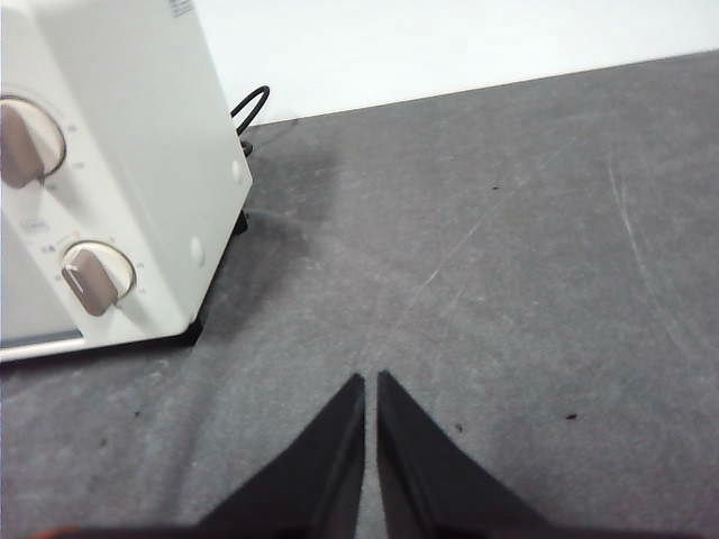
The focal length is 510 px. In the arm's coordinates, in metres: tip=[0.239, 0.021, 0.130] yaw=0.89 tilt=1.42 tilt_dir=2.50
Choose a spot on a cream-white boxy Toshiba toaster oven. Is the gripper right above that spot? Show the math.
Cream-white boxy Toshiba toaster oven: at (126, 174)
Spot straight below the gripper: below the image
Gap right in the image ≈ -0.117 m
Gap up in the image ≈ 0.148 m
Image right, in the arm's axes = (cos(yaw), sin(yaw)) = (cos(0.89), sin(0.89)) = (0.629, 0.777)
Image up, in the arm's axes = (-sin(yaw), cos(yaw)) = (-0.777, 0.629)
Move = gap right · image right + gap up · image up = -0.117 · (0.629, 0.777) + 0.148 · (-0.777, 0.629) = (-0.189, 0.002) m
New position = tip + move = (0.239, 0.021) + (-0.189, 0.002) = (0.050, 0.023) m
Distance to move = √((-0.189)² + 0.002²) = 0.189 m
Lined up (within 0.02 m)? 0.189 ≥ 0.02, so no
